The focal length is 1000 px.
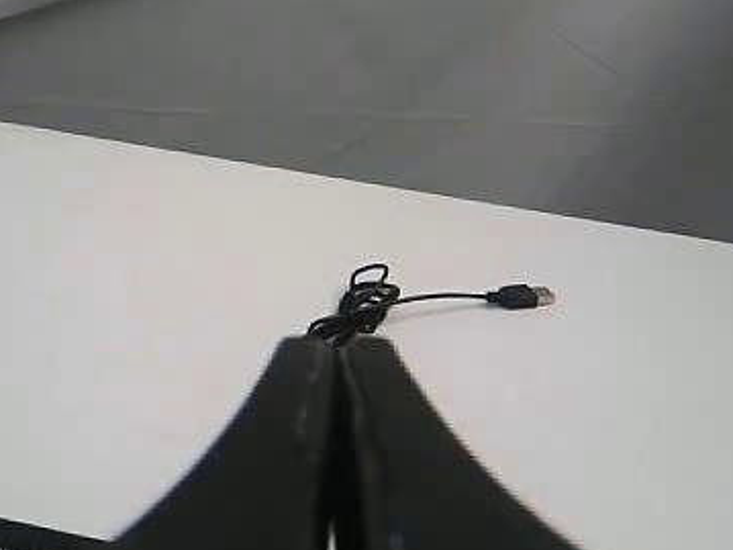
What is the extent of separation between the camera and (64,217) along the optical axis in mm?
599

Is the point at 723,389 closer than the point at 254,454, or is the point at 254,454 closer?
the point at 254,454

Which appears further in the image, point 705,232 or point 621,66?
point 705,232

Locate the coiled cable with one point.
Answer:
(429,299)

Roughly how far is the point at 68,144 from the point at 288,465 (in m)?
0.652

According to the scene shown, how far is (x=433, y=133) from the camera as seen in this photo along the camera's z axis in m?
1.069

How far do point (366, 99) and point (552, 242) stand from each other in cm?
47.2

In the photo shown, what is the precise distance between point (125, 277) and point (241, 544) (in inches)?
19.32

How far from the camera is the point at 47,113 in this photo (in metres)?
1.120

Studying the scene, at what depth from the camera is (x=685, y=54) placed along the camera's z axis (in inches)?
39.01

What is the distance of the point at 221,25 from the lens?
104.6cm

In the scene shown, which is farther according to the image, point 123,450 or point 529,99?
point 529,99

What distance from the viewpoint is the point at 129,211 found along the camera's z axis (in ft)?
2.018

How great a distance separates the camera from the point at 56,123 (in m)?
1.124

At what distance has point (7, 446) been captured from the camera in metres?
0.419

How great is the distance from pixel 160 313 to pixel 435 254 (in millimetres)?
174

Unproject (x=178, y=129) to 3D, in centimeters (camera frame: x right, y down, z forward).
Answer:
(-21.0, -16.2, 110.8)

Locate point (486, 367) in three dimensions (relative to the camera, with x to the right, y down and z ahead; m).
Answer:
(0.059, 0.045, 0.507)
